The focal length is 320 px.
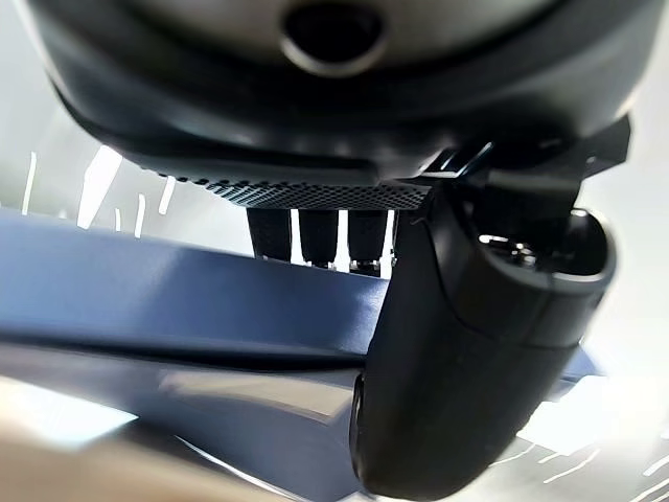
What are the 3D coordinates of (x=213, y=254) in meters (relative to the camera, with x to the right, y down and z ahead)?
(-0.045, -0.003, 0.105)

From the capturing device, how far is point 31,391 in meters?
0.121

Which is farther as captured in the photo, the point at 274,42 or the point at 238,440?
the point at 238,440

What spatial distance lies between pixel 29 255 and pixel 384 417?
0.367ft

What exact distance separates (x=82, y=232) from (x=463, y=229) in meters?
0.114

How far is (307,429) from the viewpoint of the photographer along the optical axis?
0.120 metres

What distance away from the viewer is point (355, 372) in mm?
95

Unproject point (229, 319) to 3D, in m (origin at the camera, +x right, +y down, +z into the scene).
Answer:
(-0.036, 0.017, 0.096)

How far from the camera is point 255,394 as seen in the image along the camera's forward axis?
0.103m

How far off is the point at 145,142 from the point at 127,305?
2.11 inches

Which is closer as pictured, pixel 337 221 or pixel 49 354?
pixel 49 354

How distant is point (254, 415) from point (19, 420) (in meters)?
0.096

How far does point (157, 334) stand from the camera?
3.54 inches

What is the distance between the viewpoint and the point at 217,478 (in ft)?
0.460

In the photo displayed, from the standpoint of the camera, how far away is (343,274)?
113 millimetres

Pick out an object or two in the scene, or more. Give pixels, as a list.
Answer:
- folder [158,304]

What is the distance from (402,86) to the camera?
4.9 centimetres
